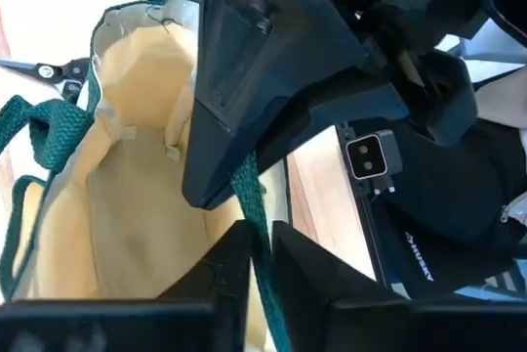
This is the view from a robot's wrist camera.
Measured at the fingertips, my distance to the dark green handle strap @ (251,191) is 0.6 in.
